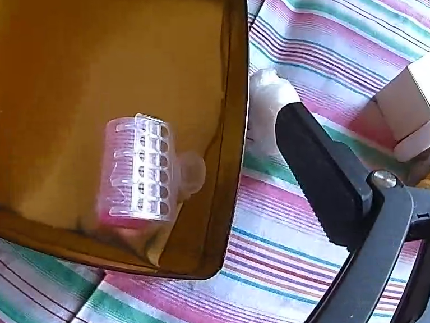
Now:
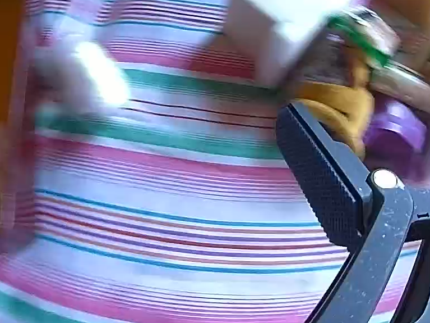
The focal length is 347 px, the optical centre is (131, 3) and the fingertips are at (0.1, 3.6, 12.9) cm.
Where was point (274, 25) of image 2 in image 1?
out of view
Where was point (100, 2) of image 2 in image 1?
[277, 37]
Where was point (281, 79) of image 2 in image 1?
[414, 157]
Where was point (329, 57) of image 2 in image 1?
out of view
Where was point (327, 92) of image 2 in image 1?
out of view
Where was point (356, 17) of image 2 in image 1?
out of view
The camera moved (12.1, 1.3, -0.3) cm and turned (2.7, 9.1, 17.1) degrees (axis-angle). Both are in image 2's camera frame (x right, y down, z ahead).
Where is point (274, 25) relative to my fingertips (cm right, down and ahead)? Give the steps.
Match in image 1: out of view, so can't triangulate
Depth ≈ 21.6 cm
Right of the camera ≈ 9.5 cm
Down from the camera ≈ 1.5 cm
From the fingertips = (right, down, depth) - fingertips = (9.5, 1.5, 21.6) - (0.1, 3.6, 12.9) = (9.4, -2.1, 8.7) cm
Between the fingers? no
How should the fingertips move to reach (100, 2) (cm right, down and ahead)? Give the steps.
Match in image 1: (277, 37)
Lens distortion: too large to triangulate
Depth ≈ 31.8 cm
Right of the camera = (x - centre x) × depth / focal length = (100 - 131) × 31.8 / 347 = -2.8 cm
Down from the camera = (y - centre y) × depth / focal length = (2 - 3) × 31.8 / 347 = -0.1 cm
From the fingertips = (right, down, depth) - fingertips = (-2.8, -0.1, 31.8) - (0.1, 3.6, 12.9) = (-2.9, -3.7, 18.9) cm
Between the fingers? no
